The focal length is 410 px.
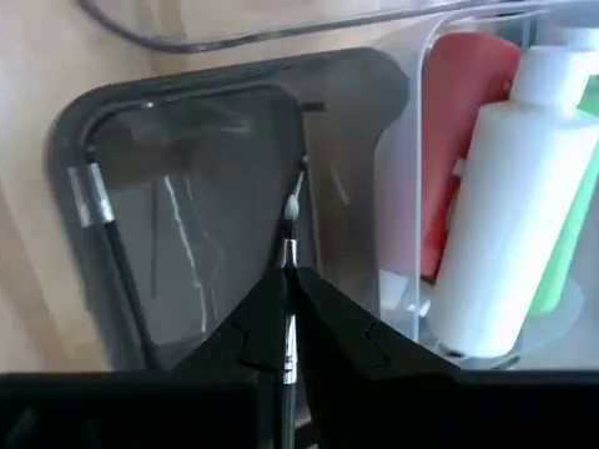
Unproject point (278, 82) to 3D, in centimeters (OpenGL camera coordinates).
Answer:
(-1.2, 8.0, -22.7)

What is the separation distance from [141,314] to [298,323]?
0.541ft

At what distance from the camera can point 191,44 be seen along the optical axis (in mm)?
200

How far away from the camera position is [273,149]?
0.237 meters

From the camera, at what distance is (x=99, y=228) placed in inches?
8.03

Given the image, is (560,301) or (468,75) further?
(560,301)

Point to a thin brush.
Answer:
(288, 255)

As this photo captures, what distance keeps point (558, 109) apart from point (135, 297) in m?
0.229

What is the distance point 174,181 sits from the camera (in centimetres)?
21.6

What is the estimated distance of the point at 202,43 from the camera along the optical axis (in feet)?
0.665

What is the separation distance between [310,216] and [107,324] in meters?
0.137

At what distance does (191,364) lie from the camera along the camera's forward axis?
59mm

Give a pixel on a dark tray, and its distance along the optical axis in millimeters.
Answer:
(187,237), 228 millimeters

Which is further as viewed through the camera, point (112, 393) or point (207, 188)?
point (207, 188)

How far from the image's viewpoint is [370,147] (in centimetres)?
20.7

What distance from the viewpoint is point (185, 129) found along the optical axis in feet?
0.691

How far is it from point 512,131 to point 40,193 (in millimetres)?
225

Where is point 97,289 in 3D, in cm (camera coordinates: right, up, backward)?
(-11.1, -3.6, -21.2)
